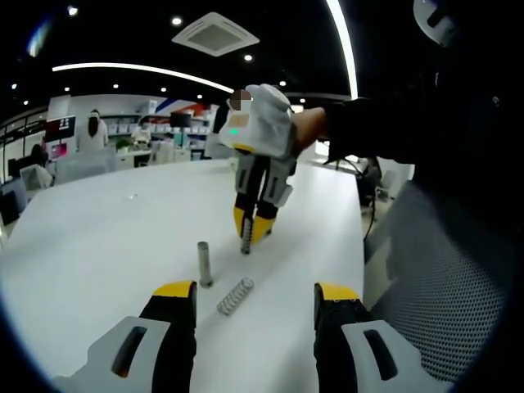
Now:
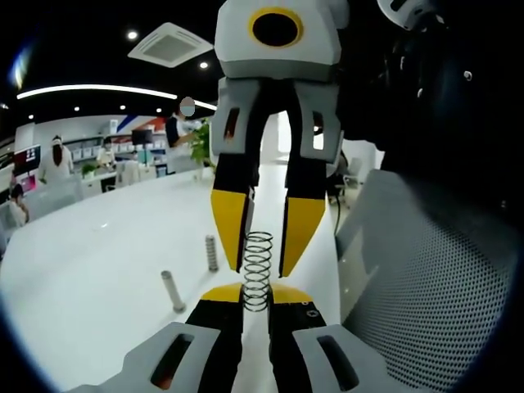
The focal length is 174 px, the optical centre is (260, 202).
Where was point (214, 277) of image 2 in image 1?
[245, 259]
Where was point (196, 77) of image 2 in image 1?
[240, 68]
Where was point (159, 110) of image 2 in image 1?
[199, 96]
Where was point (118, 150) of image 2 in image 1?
[154, 130]
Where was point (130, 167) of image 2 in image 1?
[165, 147]
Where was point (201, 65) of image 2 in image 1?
[245, 58]
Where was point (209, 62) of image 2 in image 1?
[253, 55]
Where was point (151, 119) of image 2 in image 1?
[191, 105]
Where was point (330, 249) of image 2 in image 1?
[358, 253]
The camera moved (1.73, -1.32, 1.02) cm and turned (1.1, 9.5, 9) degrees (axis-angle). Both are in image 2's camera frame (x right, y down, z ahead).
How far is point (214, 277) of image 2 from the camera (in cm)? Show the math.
In image 1: (245, 259)
Lens distortion: too large to triangulate
Depth: about 22.8 cm
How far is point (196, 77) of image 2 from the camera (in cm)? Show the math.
In image 1: (240, 68)
Lens distortion: too large to triangulate
Depth: about 298.5 cm
